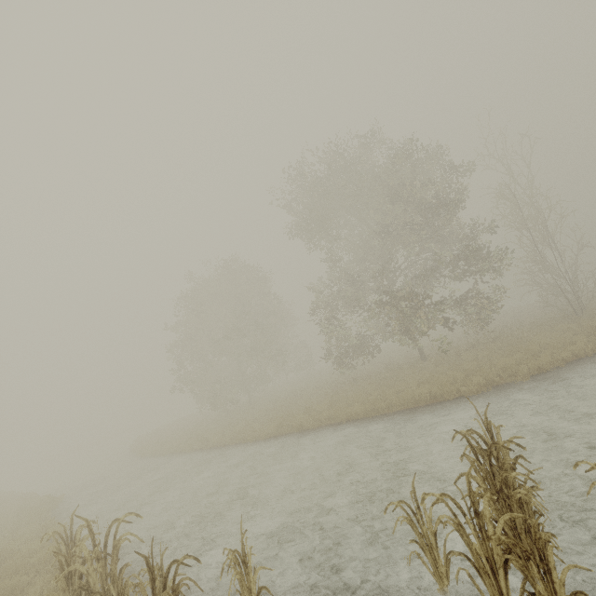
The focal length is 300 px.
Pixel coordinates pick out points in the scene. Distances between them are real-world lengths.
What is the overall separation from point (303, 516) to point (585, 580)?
523cm

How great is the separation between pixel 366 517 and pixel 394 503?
2761mm

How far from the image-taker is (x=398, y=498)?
21.8 feet

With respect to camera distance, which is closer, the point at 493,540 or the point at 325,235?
the point at 493,540

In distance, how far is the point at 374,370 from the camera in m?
24.5

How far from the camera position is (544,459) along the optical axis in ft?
20.6

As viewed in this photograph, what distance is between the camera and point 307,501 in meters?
7.86

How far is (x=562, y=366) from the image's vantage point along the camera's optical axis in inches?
449

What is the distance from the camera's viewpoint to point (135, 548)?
827 cm

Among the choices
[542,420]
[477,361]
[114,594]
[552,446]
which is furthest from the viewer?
[477,361]

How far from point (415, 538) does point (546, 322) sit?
2001 cm

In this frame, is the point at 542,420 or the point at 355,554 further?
the point at 542,420

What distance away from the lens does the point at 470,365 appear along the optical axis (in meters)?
14.4

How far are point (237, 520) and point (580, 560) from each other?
7.28m

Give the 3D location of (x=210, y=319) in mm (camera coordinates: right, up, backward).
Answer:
(-8756, -2201, -29969)

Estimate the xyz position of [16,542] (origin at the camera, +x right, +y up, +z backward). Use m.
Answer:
(-9.72, -8.43, -10.28)

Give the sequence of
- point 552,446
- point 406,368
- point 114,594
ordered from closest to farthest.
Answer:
1. point 114,594
2. point 552,446
3. point 406,368

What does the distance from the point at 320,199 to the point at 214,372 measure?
68.4 feet

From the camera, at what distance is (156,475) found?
52.6ft

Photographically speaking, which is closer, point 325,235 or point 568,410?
point 568,410

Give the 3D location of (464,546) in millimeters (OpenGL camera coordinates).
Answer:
(2630, -3927, -4715)
